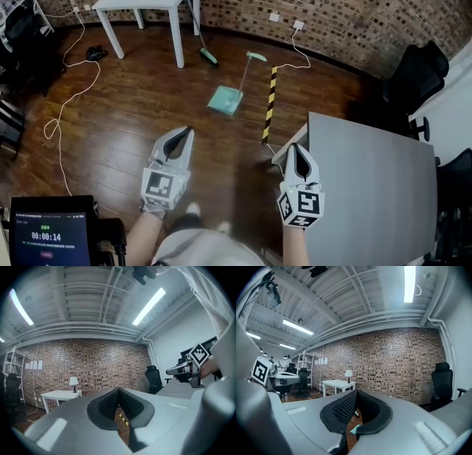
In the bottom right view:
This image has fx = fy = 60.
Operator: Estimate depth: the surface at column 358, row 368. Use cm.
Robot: Depth: 178.0 cm.
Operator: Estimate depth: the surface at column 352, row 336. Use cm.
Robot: Depth: 212.7 cm.
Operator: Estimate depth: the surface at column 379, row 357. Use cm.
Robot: Depth: 154.9 cm.
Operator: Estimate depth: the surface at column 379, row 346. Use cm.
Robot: Depth: 159.6 cm.
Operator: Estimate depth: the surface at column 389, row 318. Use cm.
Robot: Depth: 145.0 cm.
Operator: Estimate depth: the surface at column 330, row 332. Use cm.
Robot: Depth: 216.5 cm.
